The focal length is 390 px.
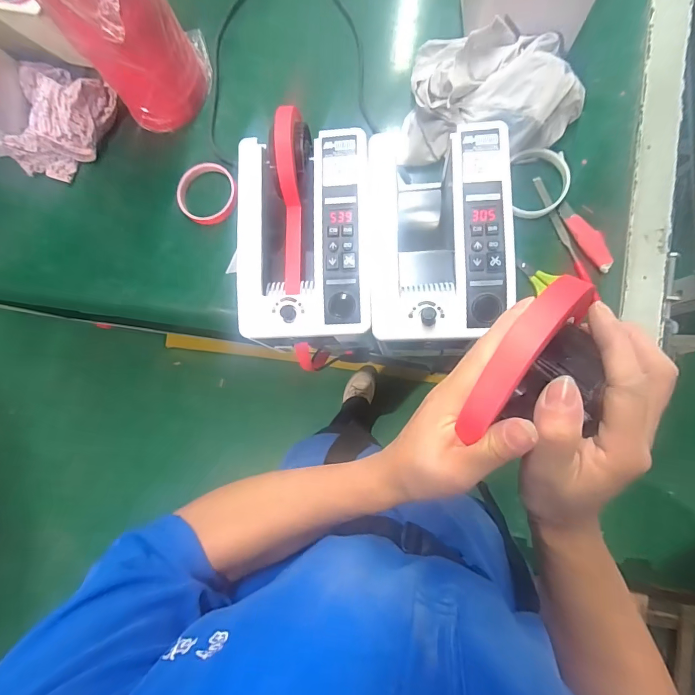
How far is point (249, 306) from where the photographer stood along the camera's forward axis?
0.386 metres

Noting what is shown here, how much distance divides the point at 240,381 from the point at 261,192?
4.201ft

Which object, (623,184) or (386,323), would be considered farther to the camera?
(623,184)

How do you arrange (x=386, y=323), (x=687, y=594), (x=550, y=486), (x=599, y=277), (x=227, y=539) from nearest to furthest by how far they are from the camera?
(x=550, y=486) < (x=227, y=539) < (x=386, y=323) < (x=599, y=277) < (x=687, y=594)

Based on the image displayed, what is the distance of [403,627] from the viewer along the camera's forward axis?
19.3cm

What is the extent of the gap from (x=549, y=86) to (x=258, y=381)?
1.392m

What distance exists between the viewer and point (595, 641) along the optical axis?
0.747 feet

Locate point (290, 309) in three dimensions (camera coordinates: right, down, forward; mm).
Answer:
(-55, -37, 380)

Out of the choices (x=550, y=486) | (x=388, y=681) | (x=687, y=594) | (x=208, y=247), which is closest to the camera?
(x=388, y=681)

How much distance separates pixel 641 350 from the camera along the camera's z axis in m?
0.200

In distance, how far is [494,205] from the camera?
0.362 metres

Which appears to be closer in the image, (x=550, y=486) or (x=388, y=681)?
(x=388, y=681)

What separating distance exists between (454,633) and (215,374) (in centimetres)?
141.9

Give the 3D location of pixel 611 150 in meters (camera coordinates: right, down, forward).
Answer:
(0.337, -0.251, 0.495)

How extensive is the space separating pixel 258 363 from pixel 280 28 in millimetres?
1191

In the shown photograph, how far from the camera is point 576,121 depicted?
0.500 meters

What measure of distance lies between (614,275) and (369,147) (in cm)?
33.9

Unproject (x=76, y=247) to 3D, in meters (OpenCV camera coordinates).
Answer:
(-0.390, -0.143, 0.557)

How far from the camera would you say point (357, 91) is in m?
0.547

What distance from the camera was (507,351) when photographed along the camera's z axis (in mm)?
190

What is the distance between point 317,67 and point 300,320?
0.414 m

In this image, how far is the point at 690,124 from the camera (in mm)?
531

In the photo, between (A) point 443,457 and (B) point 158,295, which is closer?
(A) point 443,457
